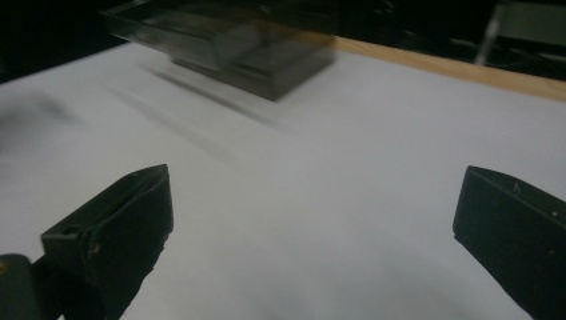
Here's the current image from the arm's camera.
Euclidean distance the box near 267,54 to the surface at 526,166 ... 261 millimeters
